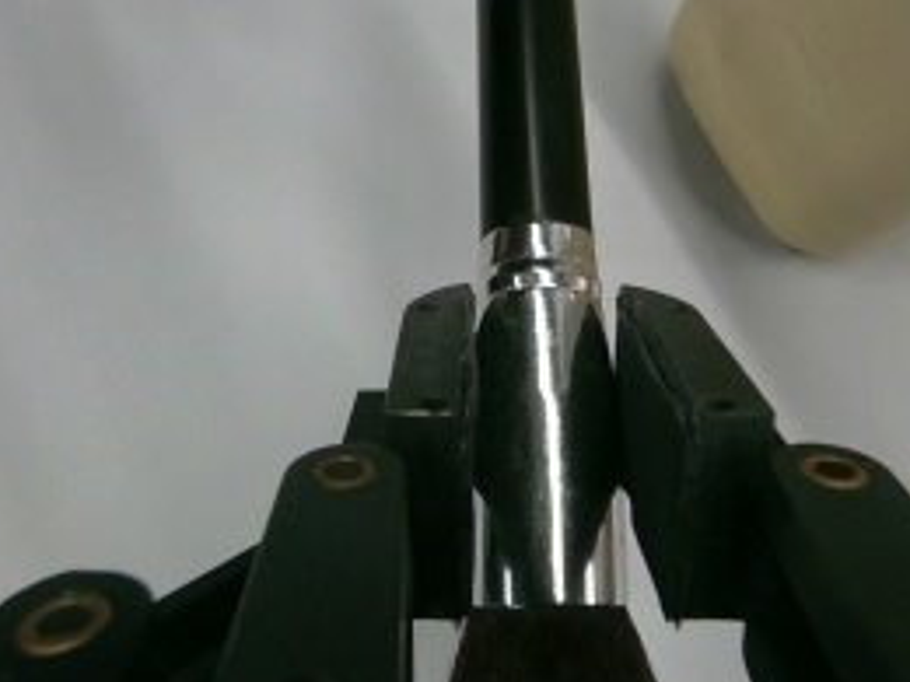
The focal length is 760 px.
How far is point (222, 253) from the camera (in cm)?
19.2
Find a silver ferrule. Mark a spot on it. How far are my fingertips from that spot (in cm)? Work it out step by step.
Where the fingertips would meet: pixel (541, 348), depth ≈ 11.2 cm
Silver ferrule: pixel (547, 386), depth ≈ 8.4 cm
Ahead = object depth - fingertip depth = 8.4 - 11.2 = -2.8 cm
Right of the fingertips ≈ -0.2 cm
Down from the fingertips ≈ 0.3 cm
Total distance = sqrt(ahead^2 + right^2 + down^2) = sqrt((-2.8)^2 + (-0.2)^2 + 0.3^2) = 2.8 cm
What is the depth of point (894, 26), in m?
0.132
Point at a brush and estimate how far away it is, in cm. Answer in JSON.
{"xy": [551, 662], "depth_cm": 7.0}
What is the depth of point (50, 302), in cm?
18.5
